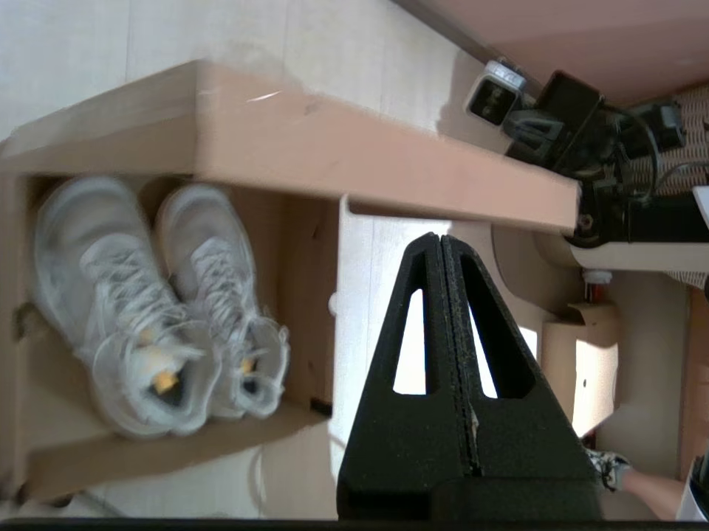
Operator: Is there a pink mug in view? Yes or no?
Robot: No.
Operator: At which pixel can you see any shoes, and how far away, in centimetres? Write "NOT_FOUND" for anything that's not in the picture.
Robot: (x=145, y=295), 49 centimeters
Operator: The surface at (x=60, y=102) is it farther from camera than the surface at (x=17, y=422)? Yes or no?
Robot: Yes.
